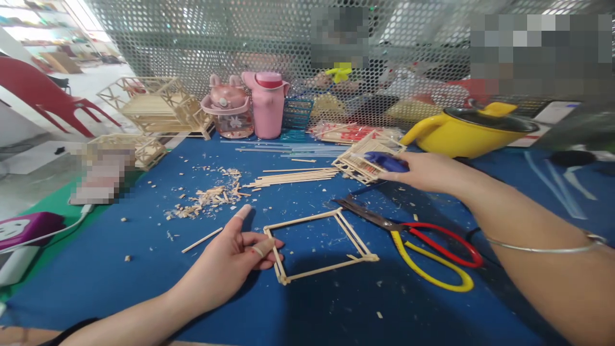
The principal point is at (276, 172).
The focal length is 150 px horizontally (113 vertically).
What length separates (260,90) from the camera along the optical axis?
1.096 feet

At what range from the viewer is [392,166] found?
0.286 m

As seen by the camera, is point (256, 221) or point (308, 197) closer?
point (256, 221)

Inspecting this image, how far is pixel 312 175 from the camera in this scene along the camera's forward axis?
34.2cm

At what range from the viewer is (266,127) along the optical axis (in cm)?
42.0

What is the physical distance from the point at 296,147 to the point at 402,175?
0.261m

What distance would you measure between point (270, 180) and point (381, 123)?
1.752 feet

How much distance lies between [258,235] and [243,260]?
0.166 ft

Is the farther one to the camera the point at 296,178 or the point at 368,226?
the point at 296,178

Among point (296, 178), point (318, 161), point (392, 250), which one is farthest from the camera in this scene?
point (318, 161)

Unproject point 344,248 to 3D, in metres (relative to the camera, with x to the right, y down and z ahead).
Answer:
(0.105, 0.156, 0.233)

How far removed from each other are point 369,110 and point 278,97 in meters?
0.371

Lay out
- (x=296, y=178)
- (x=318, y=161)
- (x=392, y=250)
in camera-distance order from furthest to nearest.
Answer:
(x=318, y=161)
(x=296, y=178)
(x=392, y=250)

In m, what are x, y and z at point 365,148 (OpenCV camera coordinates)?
(0.220, -0.074, 0.374)

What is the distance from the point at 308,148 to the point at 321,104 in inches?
9.45

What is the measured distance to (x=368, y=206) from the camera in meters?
0.292

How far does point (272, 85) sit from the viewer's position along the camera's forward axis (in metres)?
0.332

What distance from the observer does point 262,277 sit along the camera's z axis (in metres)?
0.201

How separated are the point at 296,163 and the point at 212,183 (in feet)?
0.667

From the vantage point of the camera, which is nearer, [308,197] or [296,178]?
[308,197]

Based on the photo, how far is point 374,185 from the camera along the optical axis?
1.096 ft

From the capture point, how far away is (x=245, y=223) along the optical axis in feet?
0.848

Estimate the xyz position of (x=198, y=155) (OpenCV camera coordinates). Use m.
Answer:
(-0.201, -0.053, 0.387)
